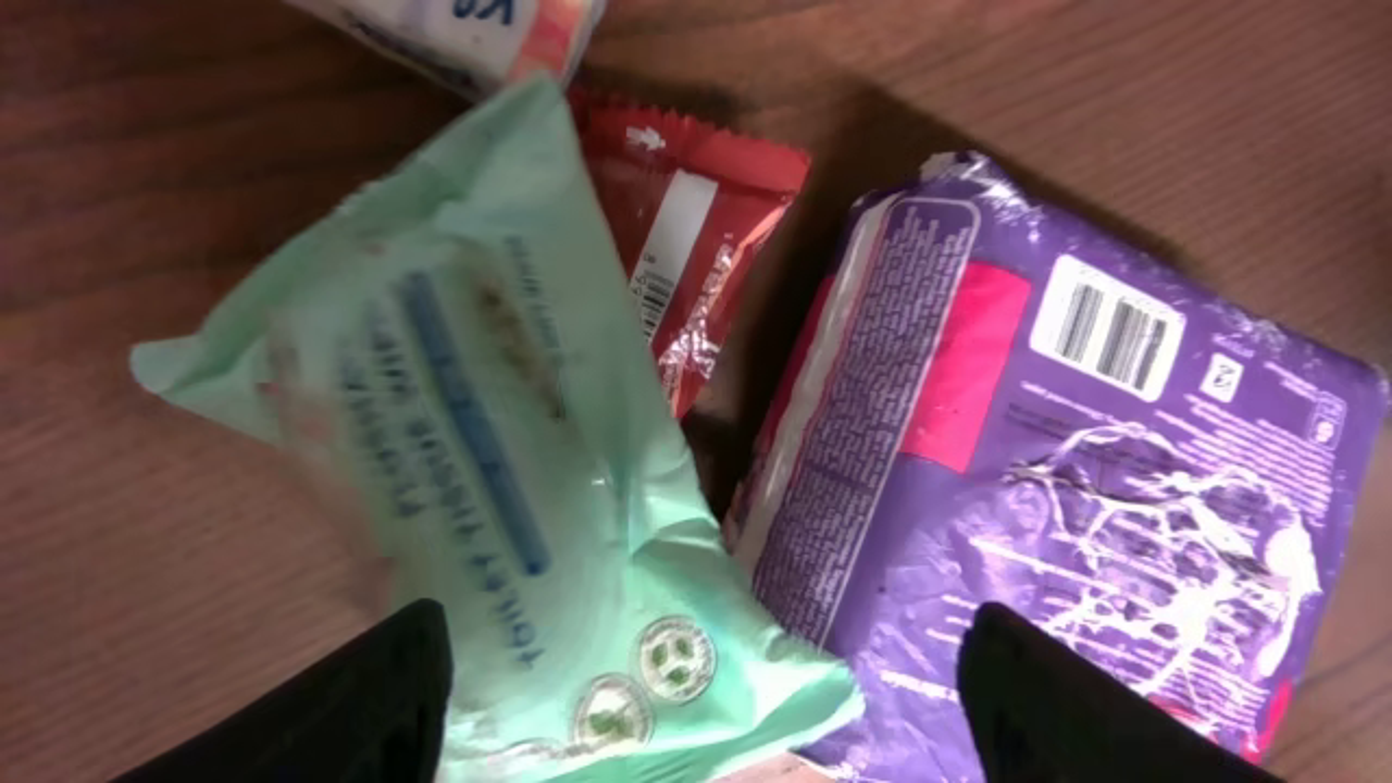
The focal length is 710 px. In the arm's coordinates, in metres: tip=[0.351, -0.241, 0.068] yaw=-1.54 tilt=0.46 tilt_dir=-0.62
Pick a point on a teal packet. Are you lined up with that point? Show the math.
Teal packet: at (423, 349)
Spot straight below the gripper: (658, 587)
Error right in the picture ≈ -0.034 m
Error up in the picture ≈ 0.039 m
Picture right, in the arm's axes = (cos(yaw), sin(yaw)) = (cos(-1.54), sin(-1.54)) = (0.031, -1.000)
Picture up, in the arm's axes = (-sin(yaw), cos(yaw)) = (1.000, 0.031)
Move = error right · picture right + error up · picture up = -0.034 · (0.031, -1.000) + 0.039 · (1.000, 0.031) = (0.038, 0.035) m
New position = tip + move = (0.351, -0.241) + (0.038, 0.035) = (0.389, -0.206) m
Length of the move = √(0.038² + 0.035²) = 0.052 m
Lined up (within 0.02 m)? 0.052 ≥ 0.02, so no
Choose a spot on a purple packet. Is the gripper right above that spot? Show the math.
Purple packet: at (1066, 444)
Spot straight below the gripper: (658, 587)
Error right in the picture ≈ 0.076 m
Error up in the picture ≈ 0.022 m
Picture right, in the arm's axes = (cos(yaw), sin(yaw)) = (cos(-1.54), sin(-1.54)) = (0.031, -1.000)
Picture up, in the arm's axes = (-sin(yaw), cos(yaw)) = (1.000, 0.031)
Move = error right · picture right + error up · picture up = 0.076 · (0.031, -1.000) + 0.022 · (1.000, 0.031) = (0.024, -0.075) m
New position = tip + move = (0.351, -0.241) + (0.024, -0.075) = (0.375, -0.316) m
Length of the move = √(0.024² + (-0.075)²) = 0.079 m
Lined up (within 0.02 m)? 0.079 ≥ 0.02, so no
